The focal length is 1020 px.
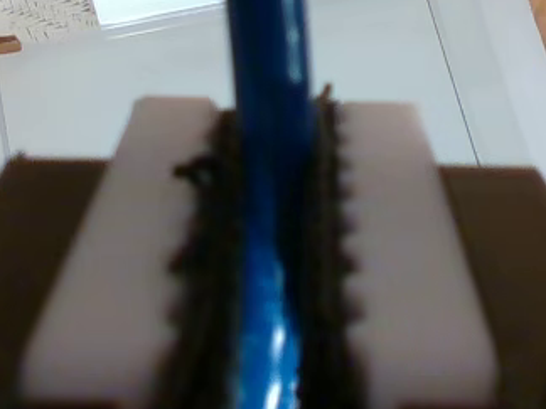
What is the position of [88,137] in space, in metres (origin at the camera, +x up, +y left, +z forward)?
(0.103, 0.282, 1.574)

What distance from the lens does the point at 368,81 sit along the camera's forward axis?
163.1cm

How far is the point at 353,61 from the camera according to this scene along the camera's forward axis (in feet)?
5.377

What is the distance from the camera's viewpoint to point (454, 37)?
65.91 inches

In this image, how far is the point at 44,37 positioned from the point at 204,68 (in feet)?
0.820

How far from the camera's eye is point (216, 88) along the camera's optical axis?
1596 millimetres

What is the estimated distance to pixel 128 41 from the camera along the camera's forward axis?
1.613 metres

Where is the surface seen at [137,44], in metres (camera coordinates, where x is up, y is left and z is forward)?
(0.252, 0.214, 1.612)

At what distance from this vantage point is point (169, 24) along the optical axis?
161.2 cm

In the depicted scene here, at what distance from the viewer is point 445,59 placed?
5.438 ft

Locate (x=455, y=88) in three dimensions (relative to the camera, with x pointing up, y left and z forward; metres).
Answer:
(0.188, -0.296, 1.644)

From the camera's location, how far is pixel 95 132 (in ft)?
5.170

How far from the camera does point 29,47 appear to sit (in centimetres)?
160.1
